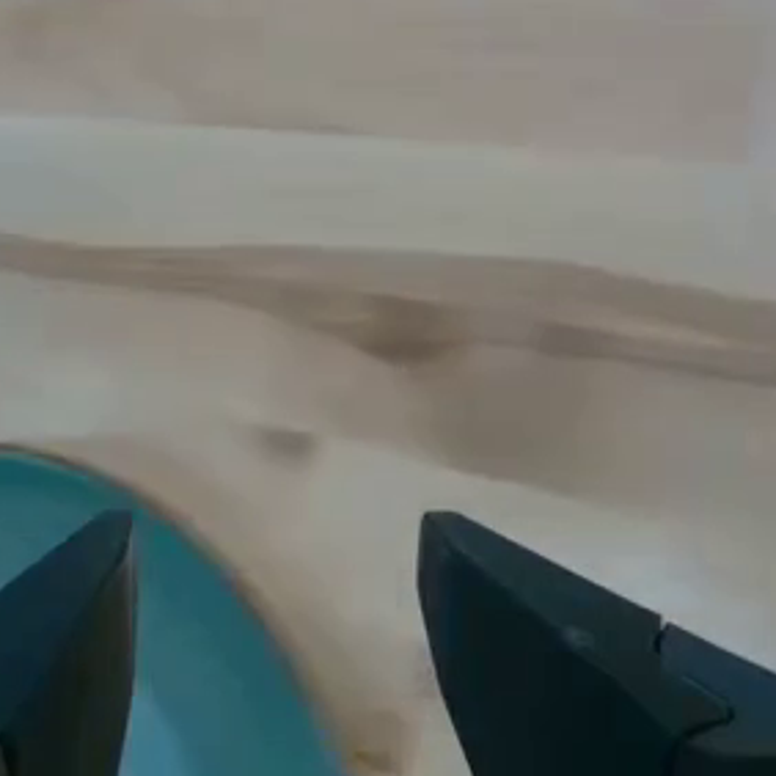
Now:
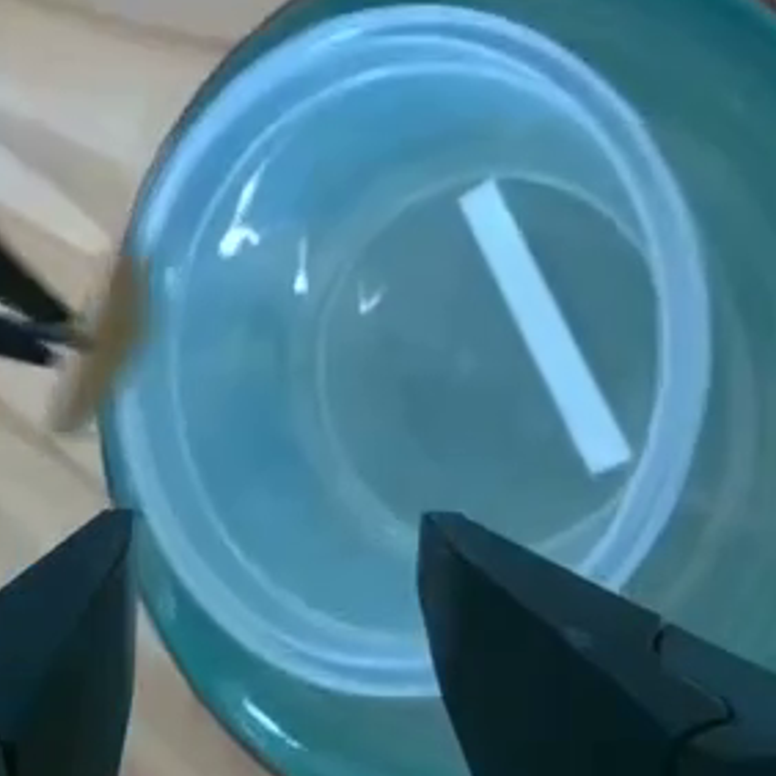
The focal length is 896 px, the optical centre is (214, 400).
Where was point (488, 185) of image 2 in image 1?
hidden
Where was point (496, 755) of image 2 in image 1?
on the gripper
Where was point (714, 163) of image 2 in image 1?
[194, 646]
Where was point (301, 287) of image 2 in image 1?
out of view
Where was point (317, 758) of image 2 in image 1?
out of view
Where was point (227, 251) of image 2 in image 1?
out of view
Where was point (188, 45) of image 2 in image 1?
out of view
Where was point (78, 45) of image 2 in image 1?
out of view
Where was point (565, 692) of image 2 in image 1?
on the gripper
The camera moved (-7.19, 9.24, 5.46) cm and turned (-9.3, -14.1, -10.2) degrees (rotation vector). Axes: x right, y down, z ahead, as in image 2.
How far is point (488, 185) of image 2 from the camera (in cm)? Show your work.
In image 1: hidden, so can't triangulate
Depth by eye ≈ 26.2 cm
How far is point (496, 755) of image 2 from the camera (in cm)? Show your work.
In image 1: it moves with the camera, so can't triangulate
Depth by eye ≈ 8.7 cm
